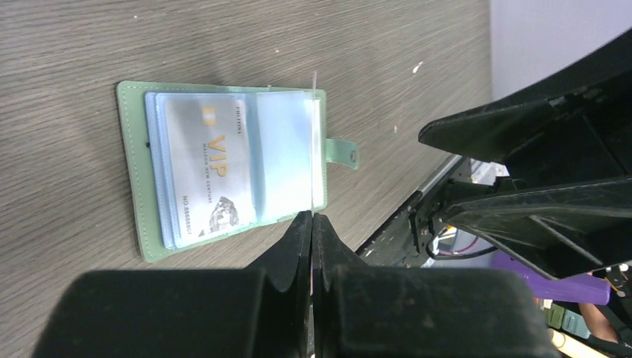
[request] How wide do my fingers need to spread to hold the silver VIP card at <205, 117>? In centimetres, please. A rough figure will do. Format: JSON
[reply] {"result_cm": 5}
[request] From the card holder at <135, 92>, how far is the silver VIP card at <205, 117>? In centimetres, please. A rough figure will do. Format: JSON
[reply] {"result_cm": 4}
[request] Estimate how far from the lens the silver VIP card at <205, 117> is. In centimetres, please. A rough figure will do. Format: JSON
[reply] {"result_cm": 20}
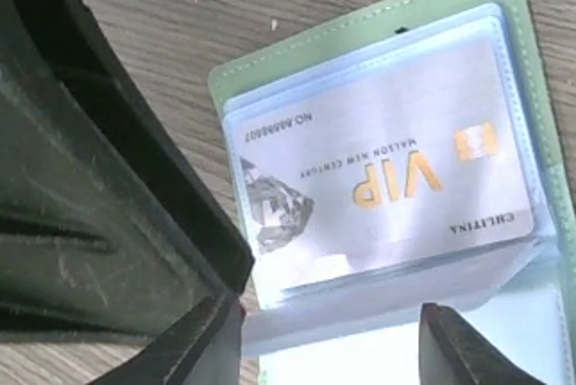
[request] How wide do my fingers need to spread to hold the thin card at <381, 178>? In centimetres, please. A rough figure will do. Format: JSON
[reply] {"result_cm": 6}
[request] Estimate how far from the lens the thin card at <381, 178> is. In centimetres, please. A rough figure will do. Format: JSON
[reply] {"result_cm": 22}
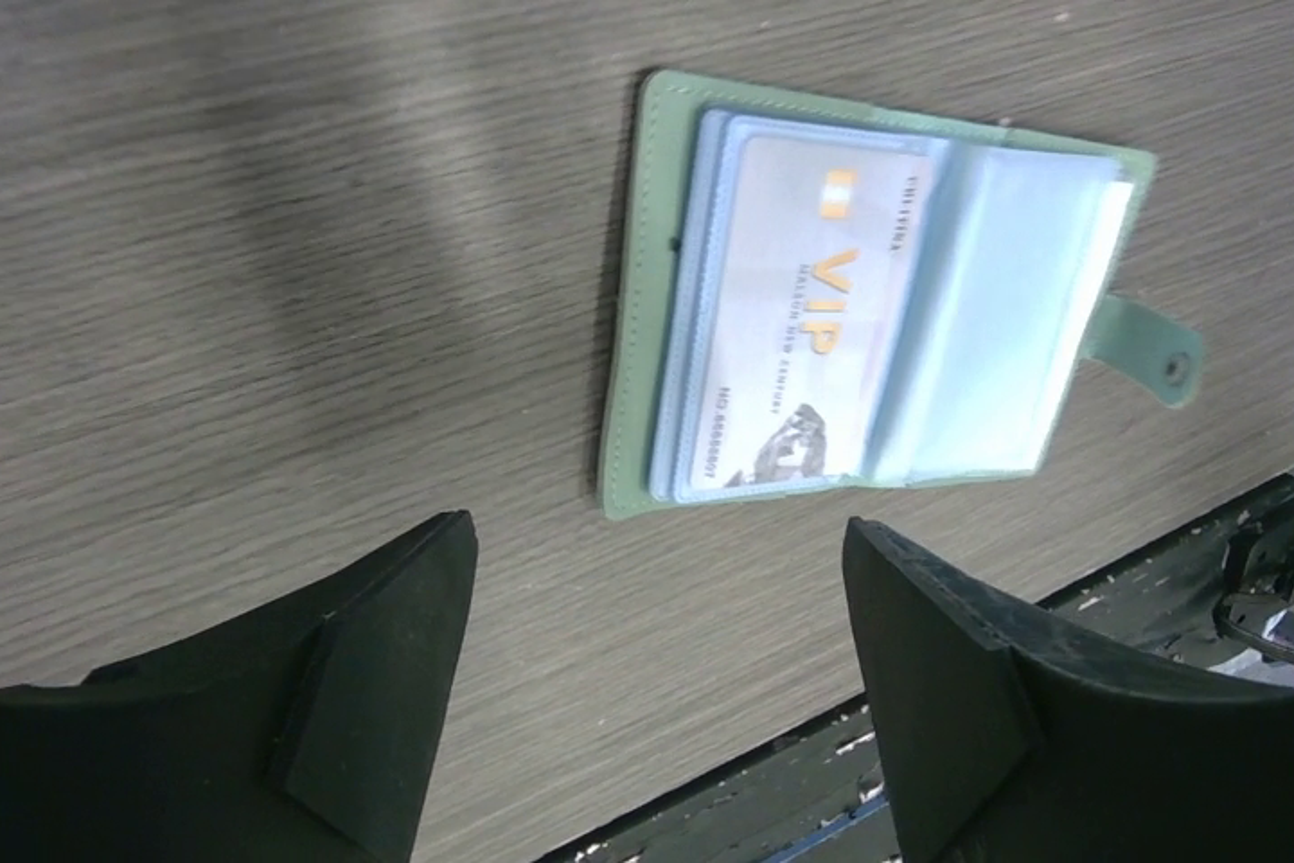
[request] How wide do my fingers need to spread to hold the card holder at <964, 409>? In centimetres, please. A rough figure will do. Format: JSON
[reply] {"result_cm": 10}
[request] Estimate how far from the lens the thin card at <825, 216> is. In centimetres, please. A rough figure will do. Format: JSON
[reply] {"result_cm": 18}
